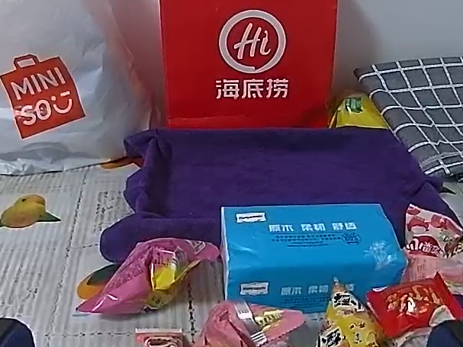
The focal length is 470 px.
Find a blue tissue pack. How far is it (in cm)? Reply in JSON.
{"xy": [310, 251], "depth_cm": 38.2}
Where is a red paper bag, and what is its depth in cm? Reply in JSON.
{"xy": [249, 37], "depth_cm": 56.8}
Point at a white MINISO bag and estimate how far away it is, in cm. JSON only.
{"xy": [27, 56], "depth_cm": 50.3}
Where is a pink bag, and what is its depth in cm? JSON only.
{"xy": [143, 275], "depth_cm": 36.4}
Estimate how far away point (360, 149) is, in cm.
61.9
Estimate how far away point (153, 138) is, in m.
0.601
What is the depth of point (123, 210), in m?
0.523
